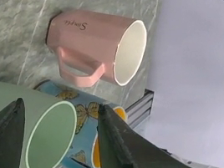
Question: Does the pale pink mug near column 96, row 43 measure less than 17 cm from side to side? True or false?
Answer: True.

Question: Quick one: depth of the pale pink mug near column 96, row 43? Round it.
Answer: Roughly 38 cm.

